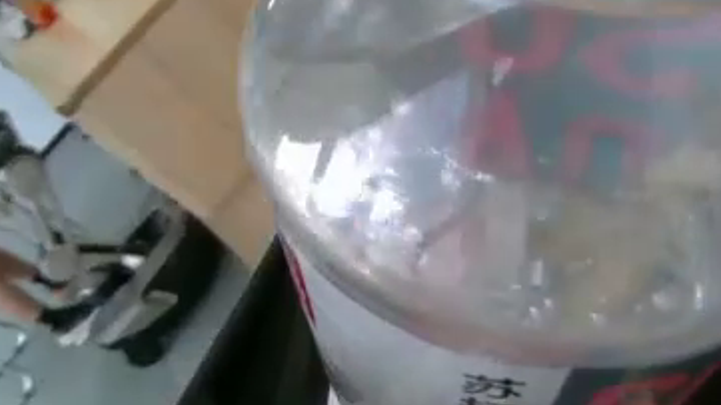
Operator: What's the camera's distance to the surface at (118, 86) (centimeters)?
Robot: 100.2 cm
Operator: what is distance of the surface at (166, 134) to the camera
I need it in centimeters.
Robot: 103.6 cm
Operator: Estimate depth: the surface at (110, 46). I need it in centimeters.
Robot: 98.8 cm
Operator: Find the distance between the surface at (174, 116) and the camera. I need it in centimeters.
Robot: 103.4 cm
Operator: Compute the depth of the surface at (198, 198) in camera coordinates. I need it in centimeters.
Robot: 106.3 cm
